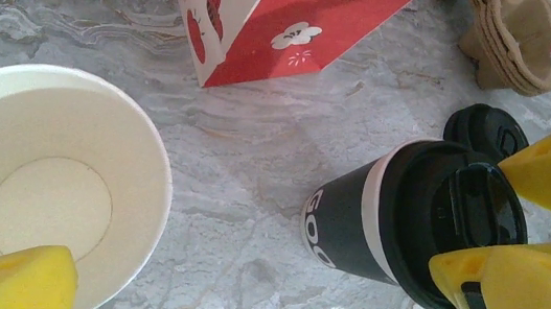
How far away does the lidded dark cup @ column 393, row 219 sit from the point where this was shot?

0.198 m

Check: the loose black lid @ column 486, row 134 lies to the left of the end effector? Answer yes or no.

No

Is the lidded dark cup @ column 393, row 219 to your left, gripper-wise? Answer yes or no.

No

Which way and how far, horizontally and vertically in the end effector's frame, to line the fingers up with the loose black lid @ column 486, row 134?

Right 0.186 m / down 0.100 m

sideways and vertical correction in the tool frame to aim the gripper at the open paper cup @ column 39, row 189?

Left 0.132 m / down 0.063 m

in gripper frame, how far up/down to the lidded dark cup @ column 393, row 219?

Down 0.059 m

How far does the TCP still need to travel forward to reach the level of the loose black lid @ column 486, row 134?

0.254 m

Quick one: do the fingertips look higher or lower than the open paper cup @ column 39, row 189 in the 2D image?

Lower

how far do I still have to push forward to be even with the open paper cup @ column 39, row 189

0.115 m

